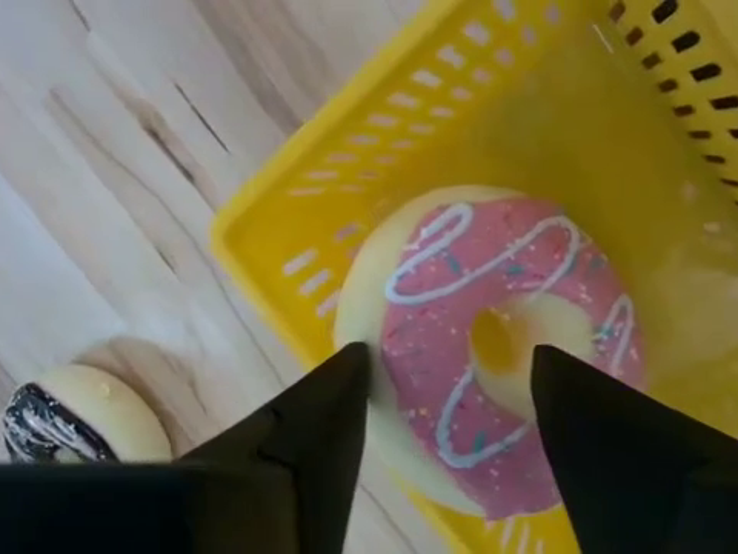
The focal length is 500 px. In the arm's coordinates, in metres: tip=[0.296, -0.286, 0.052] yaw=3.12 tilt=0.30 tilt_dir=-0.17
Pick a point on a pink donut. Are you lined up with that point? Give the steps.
Pink donut: pixel (505, 347)
Where the gripper would land: (453, 365)
Error right in the image ~ 0.011 m
Error up in the image ~ 0.005 m
Image right, in the arm's axes = (cos(yaw), sin(yaw)) = (cos(3.12), sin(3.12)) = (-1.000, 0.022)
Image up, in the arm's axes = (-sin(yaw), cos(yaw)) = (-0.022, -1.000)
Move = error right * image right + error up * image up = 0.011 * (-1.000, 0.022) + 0.005 * (-0.022, -1.000) = (-0.011, -0.005) m
Target = tip + move = (0.296, -0.286) + (-0.011, -0.005) = (0.285, -0.291) m
Distance to move = sqrt((-0.011)**2 + (-0.005)**2) = 0.012 m
Lined up (within 0.02 m)? 0.012 < 0.02, so yes
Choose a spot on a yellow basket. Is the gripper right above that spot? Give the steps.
Yellow basket: pixel (712, 170)
Where the gripper would land: (453, 365)
Error right in the image ~ 0.056 m
Error up in the image ~ 0.039 m
Image right, in the arm's axes = (cos(yaw), sin(yaw)) = (cos(3.12), sin(3.12)) = (-1.000, 0.022)
Image up, in the arm's axes = (-sin(yaw), cos(yaw)) = (-0.022, -1.000)
Move = error right * image right + error up * image up = 0.056 * (-1.000, 0.022) + 0.039 * (-0.022, -1.000) = (-0.057, -0.038) m
Target = tip + move = (0.296, -0.286) + (-0.057, -0.038) = (0.239, -0.324) m
Distance to move = sqrt((-0.057)**2 + (-0.038)**2) = 0.069 m
Lined up (within 0.02 m)? 0.069 >= 0.02, so no
